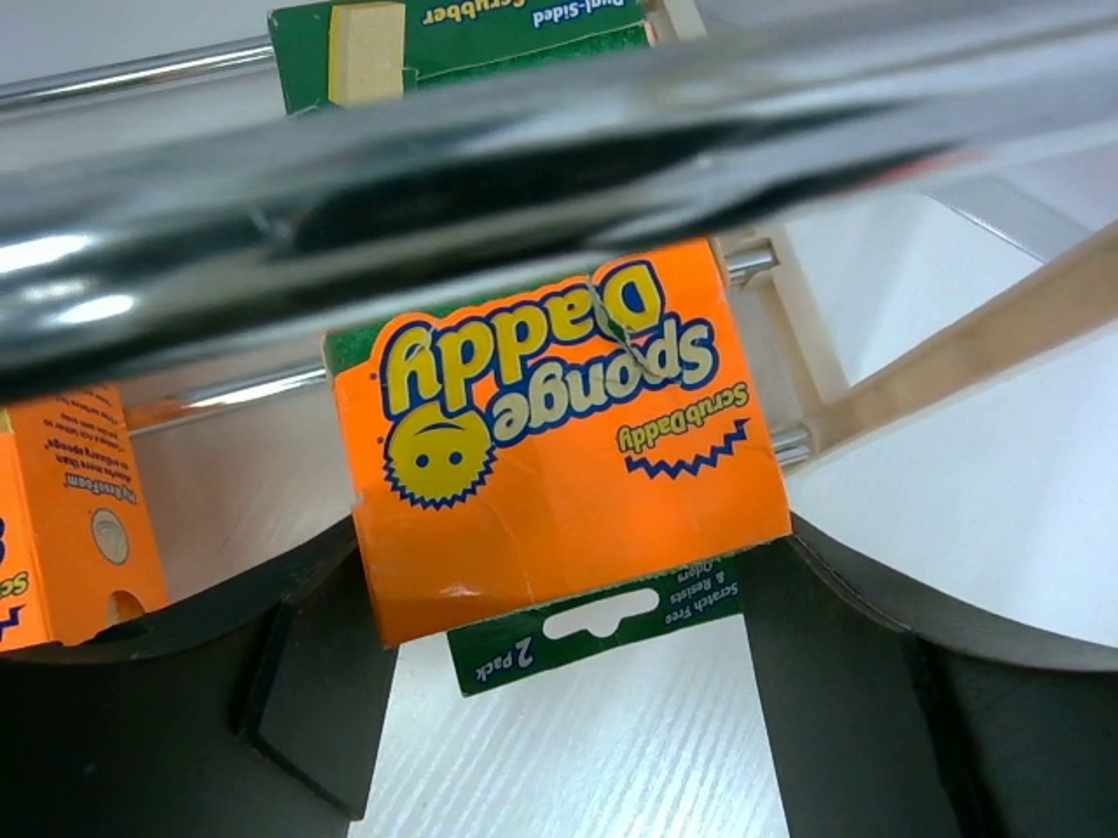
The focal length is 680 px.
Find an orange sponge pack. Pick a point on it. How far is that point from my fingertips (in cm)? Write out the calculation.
Where the fingertips would meet: pixel (572, 508), depth ~ 14.9 cm
Orange sponge pack: pixel (551, 446), depth ~ 9.6 cm
Forward = object depth - fingertip depth = 9.6 - 14.9 = -5.3 cm
Right of the fingertips ~ -0.3 cm
Down from the fingertips ~ -1.5 cm
Total distance = sqrt(forward**2 + right**2 + down**2) = sqrt((-5.3)**2 + (-0.3)**2 + (-1.5)**2) = 5.5 cm
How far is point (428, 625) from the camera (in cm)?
9.5
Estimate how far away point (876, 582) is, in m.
0.09
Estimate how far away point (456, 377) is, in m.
0.10
